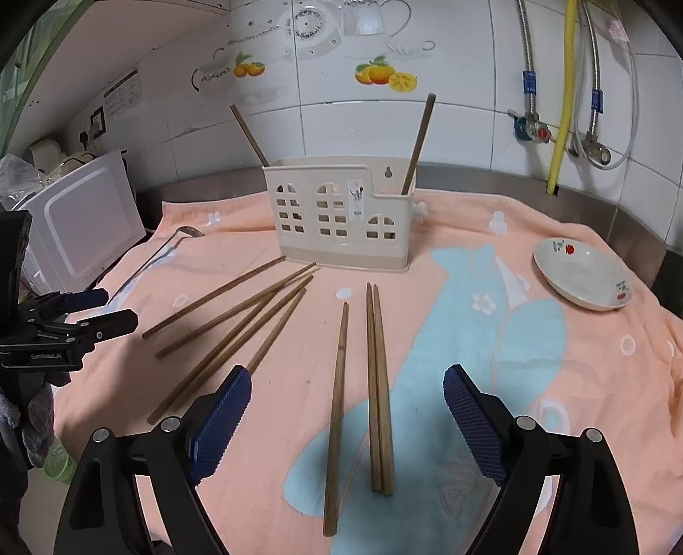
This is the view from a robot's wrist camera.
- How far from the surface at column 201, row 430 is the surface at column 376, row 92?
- roughly 47.7 centimetres
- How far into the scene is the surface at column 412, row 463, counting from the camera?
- roughly 16.2 centimetres
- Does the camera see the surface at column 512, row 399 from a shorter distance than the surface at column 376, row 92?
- yep
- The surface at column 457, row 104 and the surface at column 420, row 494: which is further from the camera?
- the surface at column 457, row 104
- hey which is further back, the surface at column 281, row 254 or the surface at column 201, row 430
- the surface at column 281, row 254
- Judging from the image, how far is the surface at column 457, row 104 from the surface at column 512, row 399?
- roughly 42.7 centimetres
